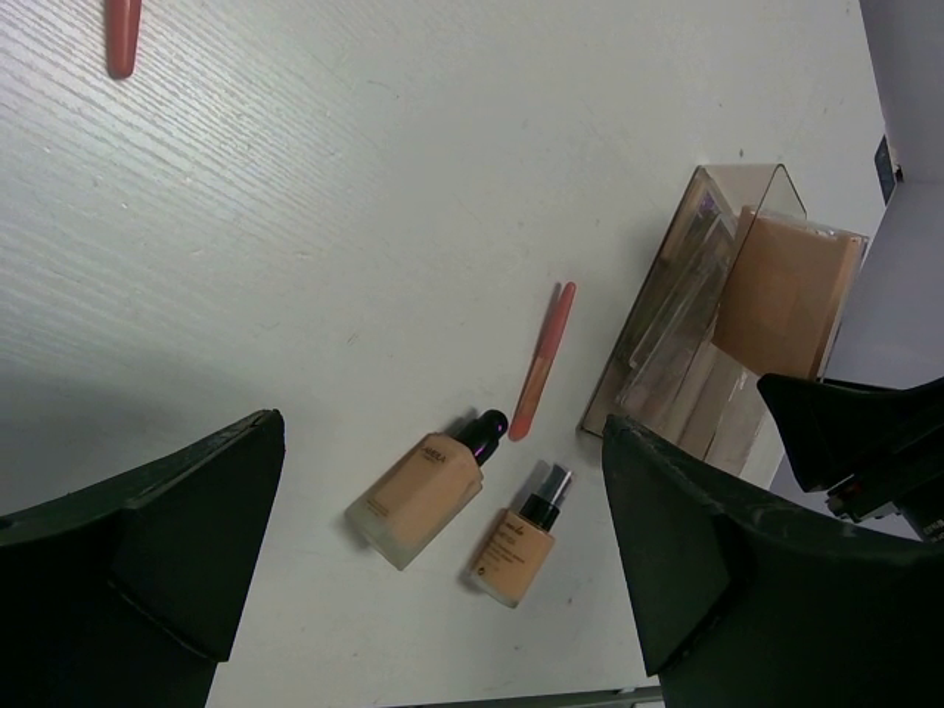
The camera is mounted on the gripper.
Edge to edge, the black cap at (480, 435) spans 2.8cm.
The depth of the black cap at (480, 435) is 32.8cm.
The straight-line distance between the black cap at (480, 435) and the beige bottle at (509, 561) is 9.5cm.
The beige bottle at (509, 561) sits 36.6cm from the camera.
